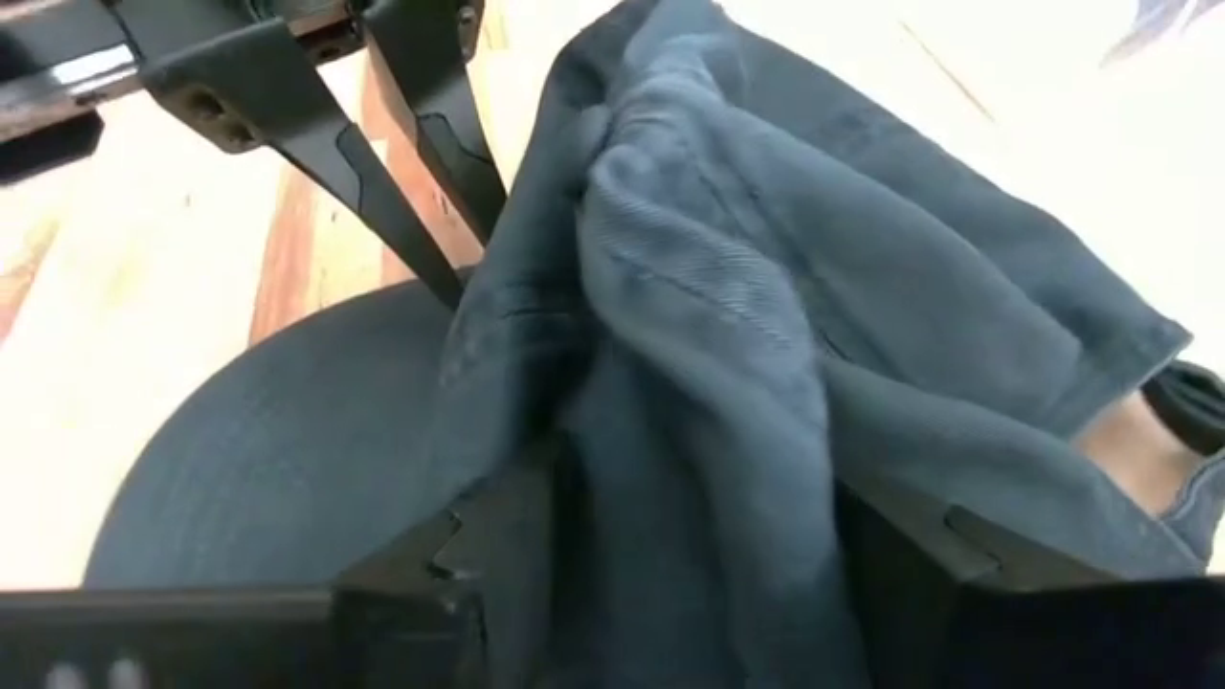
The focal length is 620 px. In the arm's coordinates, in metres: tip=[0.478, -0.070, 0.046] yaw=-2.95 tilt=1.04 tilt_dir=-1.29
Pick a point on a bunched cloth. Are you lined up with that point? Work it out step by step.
Bunched cloth: at (709, 328)
Spot straight below the gripper: (684, 449)
Error right in the image ~ 0.006 m
Error up in the image ~ 0.004 m
Image right, in the arm's axes = (cos(yaw), sin(yaw)) = (cos(-2.95), sin(-2.95)) = (-0.982, -0.190)
Image up, in the arm's axes = (-sin(yaw), cos(yaw)) = (0.190, -0.982)
Move = error right * image right + error up * image up = 0.006 * (-0.982, -0.190) + 0.004 * (0.190, -0.982) = (-0.005, -0.005) m
Target = tip + move = (0.478, -0.070) + (-0.005, -0.005) = (0.473, -0.075) m
Length of the move = sqrt((-0.005)**2 + (-0.005)**2) = 0.007 m
Lined up (within 0.02 m)? 0.007 < 0.02, so yes
